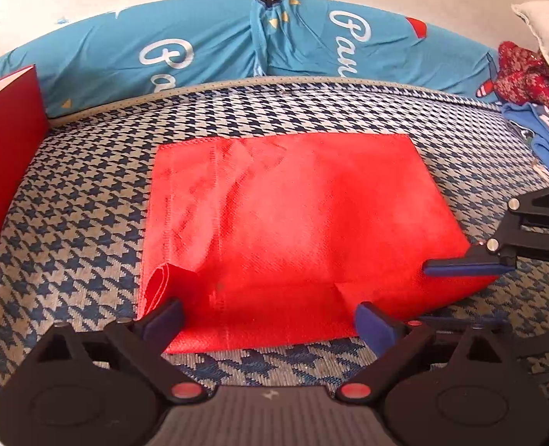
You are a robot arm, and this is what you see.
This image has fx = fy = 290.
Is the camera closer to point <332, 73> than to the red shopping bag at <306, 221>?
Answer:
No.
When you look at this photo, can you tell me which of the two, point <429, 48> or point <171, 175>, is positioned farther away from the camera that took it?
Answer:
I'd go with point <429, 48>.
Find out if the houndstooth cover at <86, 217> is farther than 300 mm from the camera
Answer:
No.
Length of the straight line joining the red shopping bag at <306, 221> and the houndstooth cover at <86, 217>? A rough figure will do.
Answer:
roughly 186 mm
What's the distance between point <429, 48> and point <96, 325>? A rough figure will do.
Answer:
About 693 mm apart.
